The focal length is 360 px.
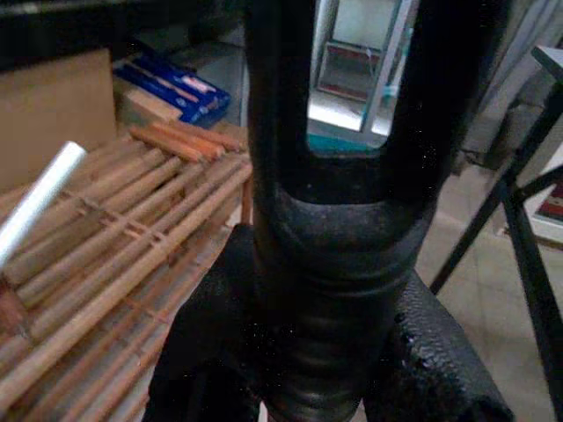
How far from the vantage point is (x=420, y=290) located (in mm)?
67

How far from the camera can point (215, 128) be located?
3.254 feet

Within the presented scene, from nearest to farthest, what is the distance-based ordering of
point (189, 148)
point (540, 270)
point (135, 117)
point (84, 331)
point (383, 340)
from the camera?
point (383, 340)
point (84, 331)
point (540, 270)
point (189, 148)
point (135, 117)

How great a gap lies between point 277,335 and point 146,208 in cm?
50.3

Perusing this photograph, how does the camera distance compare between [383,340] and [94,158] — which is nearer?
[383,340]

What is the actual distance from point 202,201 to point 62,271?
220 millimetres

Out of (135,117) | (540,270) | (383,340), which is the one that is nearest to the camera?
(383,340)

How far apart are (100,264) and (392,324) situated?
0.46 meters

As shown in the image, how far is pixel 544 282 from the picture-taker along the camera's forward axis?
0.49 m

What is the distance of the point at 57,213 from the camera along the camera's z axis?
1.628 ft

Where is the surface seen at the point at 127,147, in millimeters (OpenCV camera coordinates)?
(-289, -115, 655)

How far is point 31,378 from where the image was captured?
319 millimetres

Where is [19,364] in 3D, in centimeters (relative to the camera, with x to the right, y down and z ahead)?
(-24.0, 14.0, 32.3)

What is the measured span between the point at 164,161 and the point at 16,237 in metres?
0.36

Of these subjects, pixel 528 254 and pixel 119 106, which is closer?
pixel 528 254

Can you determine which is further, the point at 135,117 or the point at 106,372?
the point at 135,117

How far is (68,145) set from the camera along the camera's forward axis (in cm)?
36.5

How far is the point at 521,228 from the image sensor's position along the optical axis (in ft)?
1.95

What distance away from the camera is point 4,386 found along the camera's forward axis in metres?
0.31

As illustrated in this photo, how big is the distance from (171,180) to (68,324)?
32.4 cm

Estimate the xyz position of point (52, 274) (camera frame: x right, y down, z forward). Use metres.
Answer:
(-0.262, 0.073, 0.401)

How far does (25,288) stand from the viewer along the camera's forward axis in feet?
1.23

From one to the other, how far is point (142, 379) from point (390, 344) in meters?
0.80
